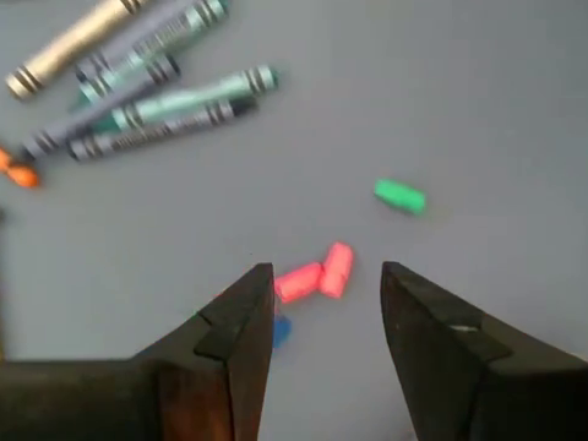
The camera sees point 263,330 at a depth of 8.8 centimeters.
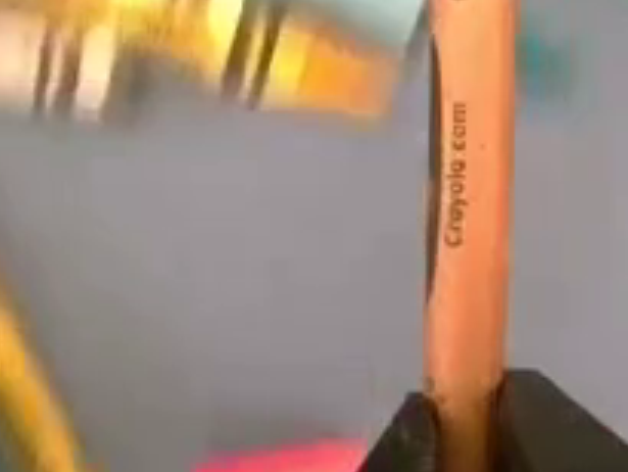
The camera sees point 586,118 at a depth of 15.1 centimeters.
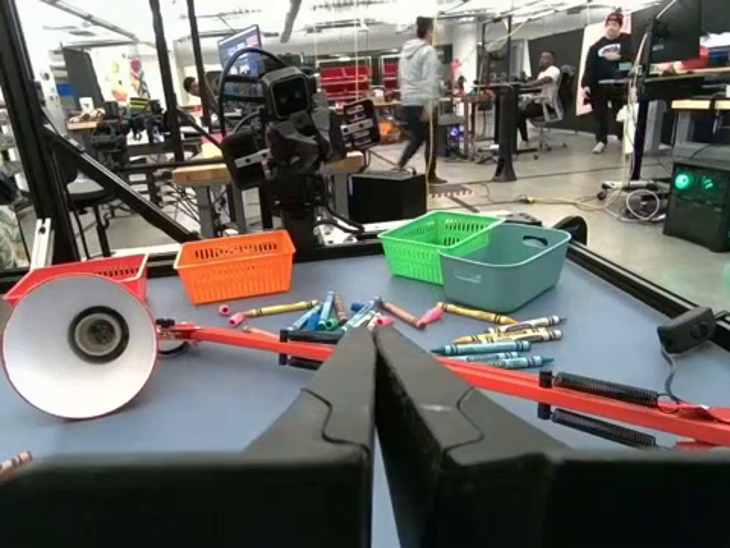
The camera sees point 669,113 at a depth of 434.4 centimeters.
